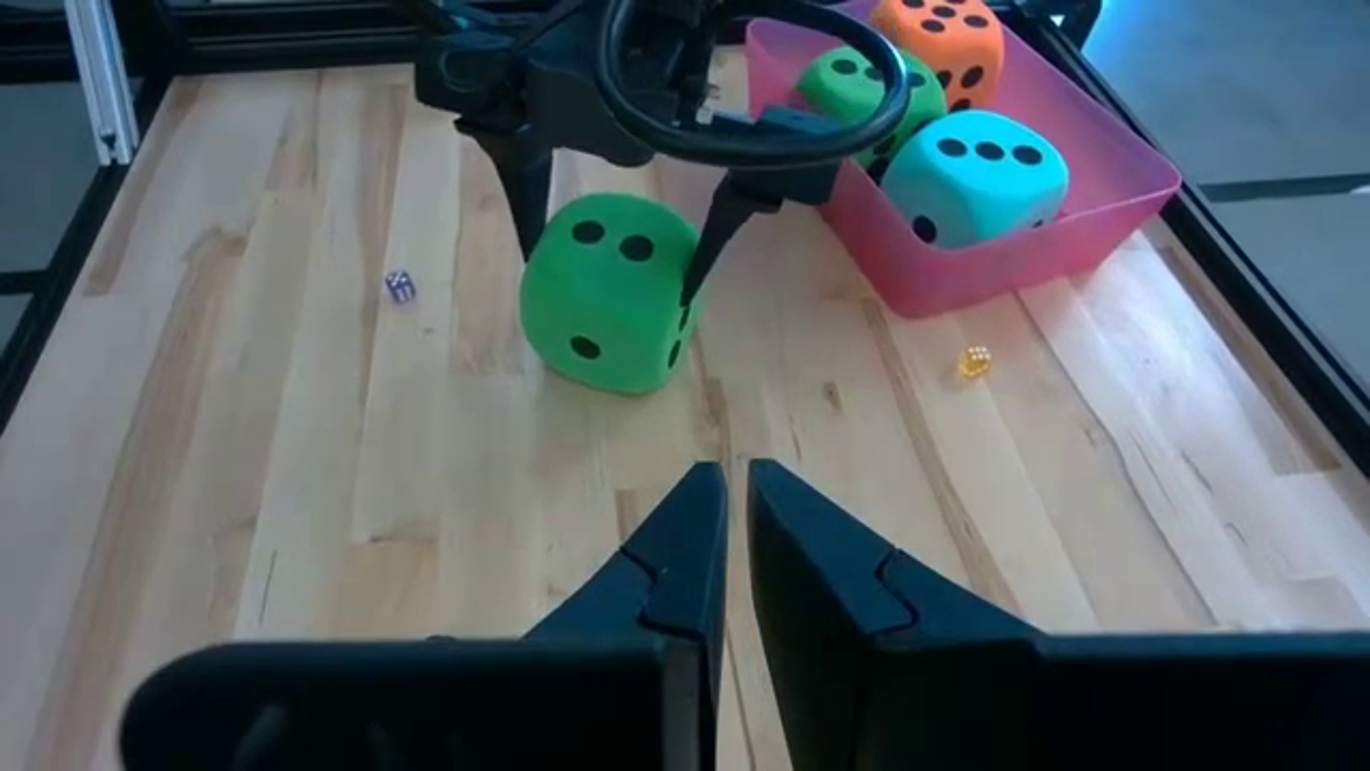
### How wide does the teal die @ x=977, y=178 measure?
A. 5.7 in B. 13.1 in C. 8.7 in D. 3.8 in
D

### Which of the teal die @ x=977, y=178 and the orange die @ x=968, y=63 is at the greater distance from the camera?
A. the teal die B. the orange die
B

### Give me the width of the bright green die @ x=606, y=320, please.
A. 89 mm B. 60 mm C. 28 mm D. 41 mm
A

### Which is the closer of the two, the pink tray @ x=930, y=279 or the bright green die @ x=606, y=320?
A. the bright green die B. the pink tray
A

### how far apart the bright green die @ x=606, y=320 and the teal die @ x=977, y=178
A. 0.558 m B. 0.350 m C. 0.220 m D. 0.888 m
C

